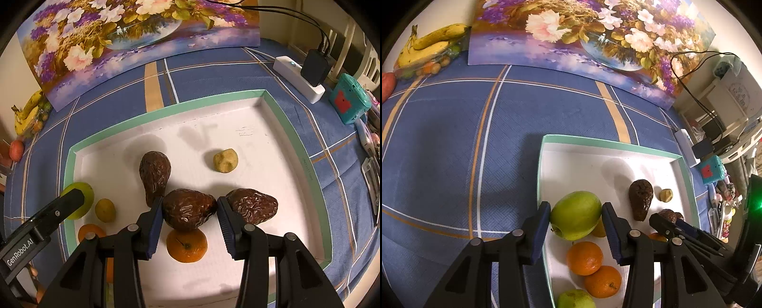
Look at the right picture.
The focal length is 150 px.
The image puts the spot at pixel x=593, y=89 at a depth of 27.0 centimeters.
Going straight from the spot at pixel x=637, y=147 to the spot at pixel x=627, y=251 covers 17.0 centimeters.
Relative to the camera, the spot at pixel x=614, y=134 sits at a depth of 22.4 centimeters.
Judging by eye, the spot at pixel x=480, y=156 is 13.9 centimeters from the camera.
